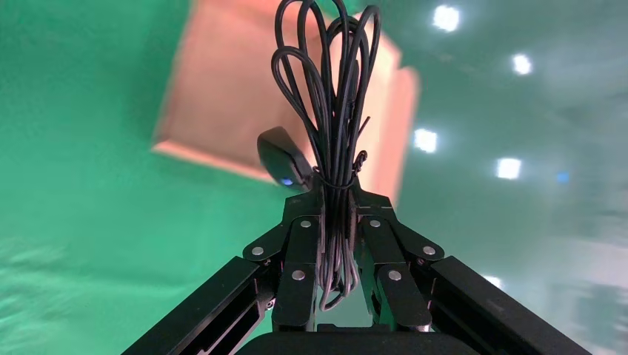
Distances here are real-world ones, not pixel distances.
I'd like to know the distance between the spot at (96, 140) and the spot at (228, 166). That's roughly 14.5 cm.
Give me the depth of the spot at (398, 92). About 55.5 cm.
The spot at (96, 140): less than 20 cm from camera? No
